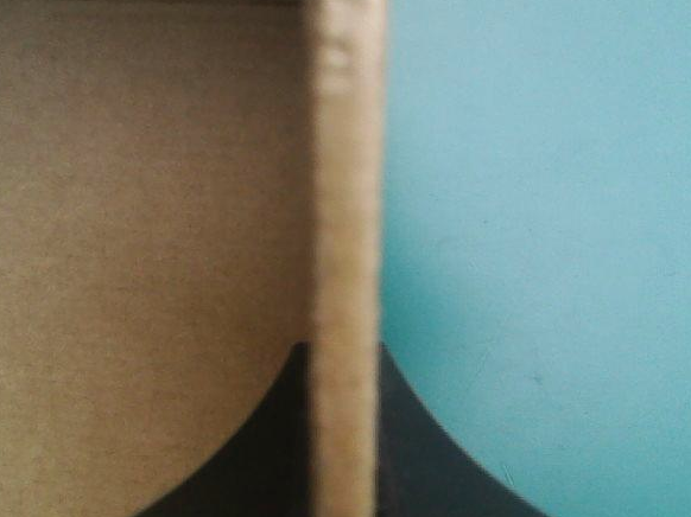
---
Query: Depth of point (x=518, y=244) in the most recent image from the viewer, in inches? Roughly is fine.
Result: 9 in, roughly.
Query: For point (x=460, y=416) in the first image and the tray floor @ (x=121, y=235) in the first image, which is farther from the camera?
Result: Looks like point (x=460, y=416) in the first image.
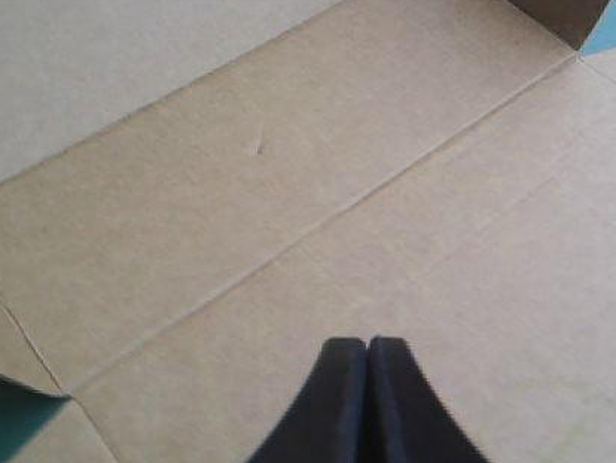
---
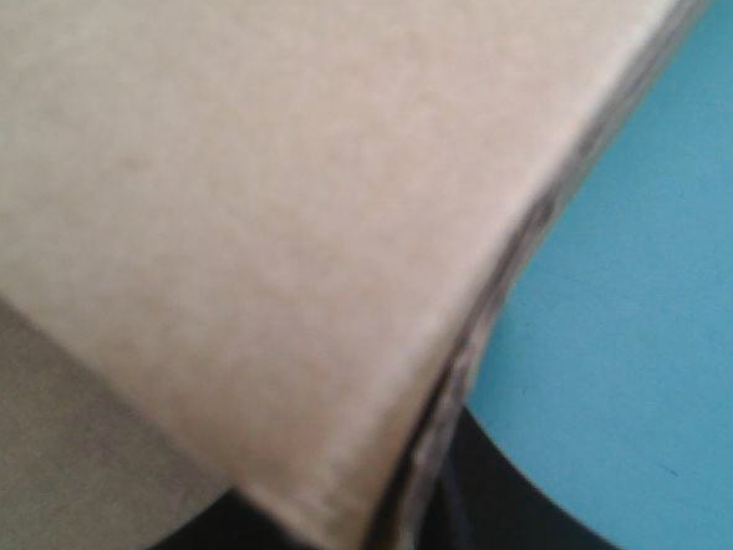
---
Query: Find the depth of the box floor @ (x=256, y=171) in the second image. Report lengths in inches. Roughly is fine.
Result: The box floor @ (x=256, y=171) in the second image sits about 13 in away.
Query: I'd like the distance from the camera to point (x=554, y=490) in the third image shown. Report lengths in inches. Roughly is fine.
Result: About 9 in.
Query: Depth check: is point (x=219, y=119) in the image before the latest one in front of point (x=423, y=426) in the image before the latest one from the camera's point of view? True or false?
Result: false
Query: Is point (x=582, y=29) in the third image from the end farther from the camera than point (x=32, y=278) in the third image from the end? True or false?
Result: true
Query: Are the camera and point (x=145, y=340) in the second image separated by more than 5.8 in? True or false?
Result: true
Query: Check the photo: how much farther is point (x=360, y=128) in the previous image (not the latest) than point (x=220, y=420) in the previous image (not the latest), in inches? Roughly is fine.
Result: I'd say 4 in.
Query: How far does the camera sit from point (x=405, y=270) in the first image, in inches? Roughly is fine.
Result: Point (x=405, y=270) in the first image sits about 9 in away.
